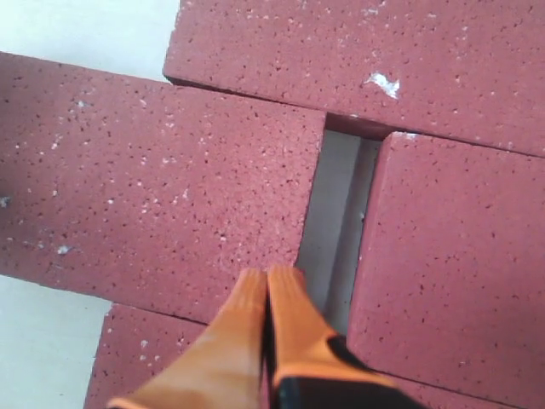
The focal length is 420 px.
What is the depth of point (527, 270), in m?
0.203
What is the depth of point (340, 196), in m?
0.260
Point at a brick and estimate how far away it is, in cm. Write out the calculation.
Location: (447, 314)
Opposite edges: (442, 386), (482, 148)
Size in pixels = sqrt((482 - 442)^2 + (386 - 148)^2) = 241 px
Actual size ≈ 11.6 cm
Distance from the camera = focal length * actual size / size in pixels = 420 * 11.6 / 241 = 20.2 cm
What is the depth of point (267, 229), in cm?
21.6
